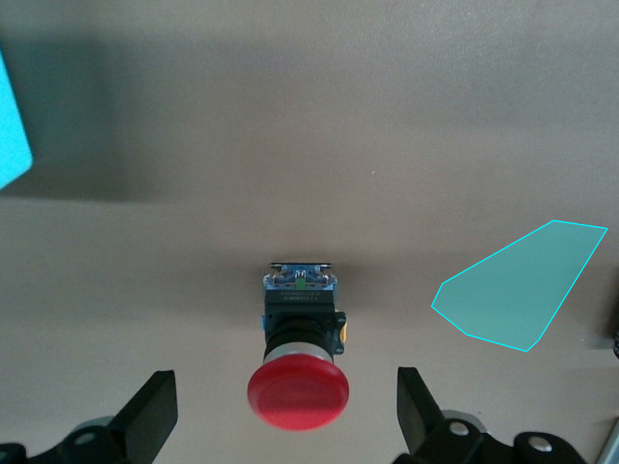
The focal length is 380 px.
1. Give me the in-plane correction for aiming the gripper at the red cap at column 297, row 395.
4 mm right, 1 mm down.
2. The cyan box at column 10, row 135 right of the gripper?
No.
